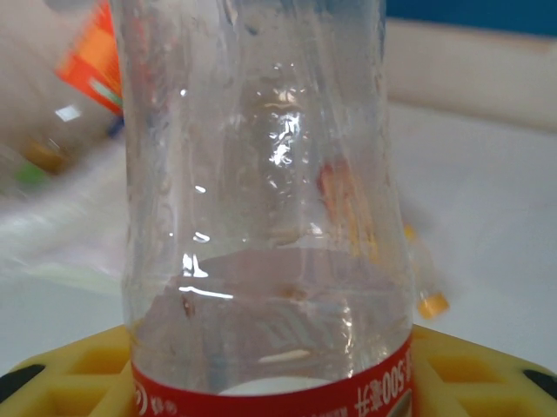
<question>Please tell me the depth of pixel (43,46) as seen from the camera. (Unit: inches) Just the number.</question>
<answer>12.7</answer>
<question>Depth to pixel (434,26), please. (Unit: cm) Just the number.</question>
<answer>39.8</answer>
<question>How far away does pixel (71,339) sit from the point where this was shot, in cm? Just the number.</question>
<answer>43.1</answer>
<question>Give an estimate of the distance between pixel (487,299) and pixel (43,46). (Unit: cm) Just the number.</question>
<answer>52.7</answer>
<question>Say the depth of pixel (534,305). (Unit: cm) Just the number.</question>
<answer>36.7</answer>
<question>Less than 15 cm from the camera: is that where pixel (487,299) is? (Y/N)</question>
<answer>N.</answer>
